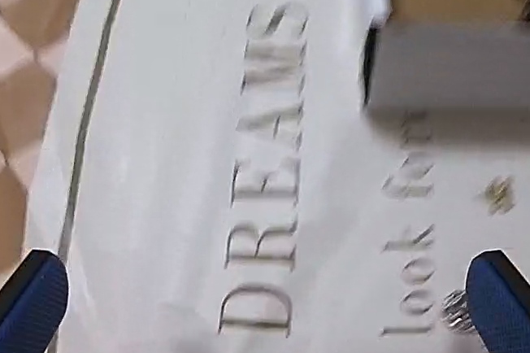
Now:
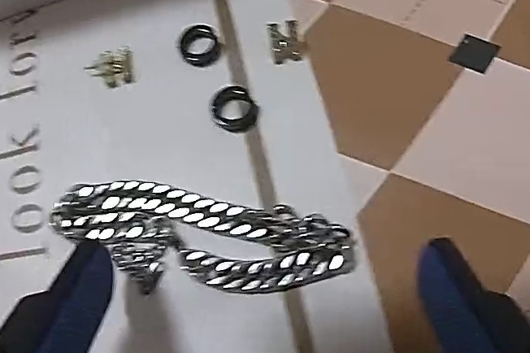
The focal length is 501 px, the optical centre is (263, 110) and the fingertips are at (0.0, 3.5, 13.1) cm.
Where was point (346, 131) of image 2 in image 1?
out of view
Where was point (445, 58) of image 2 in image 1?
out of view
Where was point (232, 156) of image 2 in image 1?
out of view
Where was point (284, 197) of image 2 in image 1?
out of view
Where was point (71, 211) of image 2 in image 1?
[457, 306]
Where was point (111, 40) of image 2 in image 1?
[495, 167]
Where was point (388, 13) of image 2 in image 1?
out of view
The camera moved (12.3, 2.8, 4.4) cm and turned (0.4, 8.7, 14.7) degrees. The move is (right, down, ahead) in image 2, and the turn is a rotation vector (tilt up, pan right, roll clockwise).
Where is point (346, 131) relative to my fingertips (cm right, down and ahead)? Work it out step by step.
In image 1: out of view, so can't triangulate
Depth by eye ≈ 14.5 cm
Right of the camera = (x - centre x) · depth / focal length = (346 - 263) · 14.5 / 501 = 2.4 cm
Down from the camera = (y - centre y) · depth / focal length = (131 - 110) · 14.5 / 501 = 0.6 cm
From the fingertips = (right, down, depth) - fingertips = (2.4, 0.6, 14.5) - (0.0, 3.5, 13.1) = (2.4, -2.9, 1.4) cm
Between the fingers? no
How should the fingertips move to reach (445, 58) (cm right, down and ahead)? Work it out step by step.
In image 1: out of view, so can't triangulate
Depth by eye ≈ 15.2 cm
Right of the camera ≈ 5.8 cm
Down from the camera ≈ -1.7 cm
From the fingertips = (right, down, depth) - fingertips = (5.8, -1.7, 15.2) - (0.0, 3.5, 13.1) = (5.8, -5.2, 2.1) cm
Between the fingers? no
